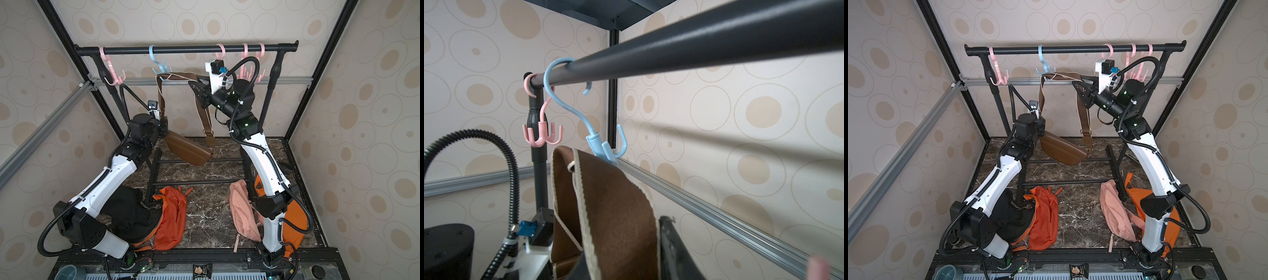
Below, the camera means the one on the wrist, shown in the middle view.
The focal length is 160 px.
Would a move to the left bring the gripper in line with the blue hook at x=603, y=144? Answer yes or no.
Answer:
Yes
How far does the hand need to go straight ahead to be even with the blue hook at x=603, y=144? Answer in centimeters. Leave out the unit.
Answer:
5.7
